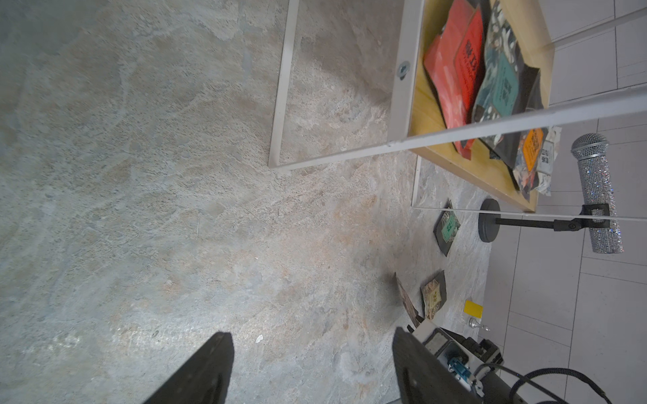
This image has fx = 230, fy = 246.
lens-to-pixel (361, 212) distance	0.333m
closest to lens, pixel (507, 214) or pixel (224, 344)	pixel (224, 344)
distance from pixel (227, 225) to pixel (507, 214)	0.819m
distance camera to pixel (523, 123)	0.080m
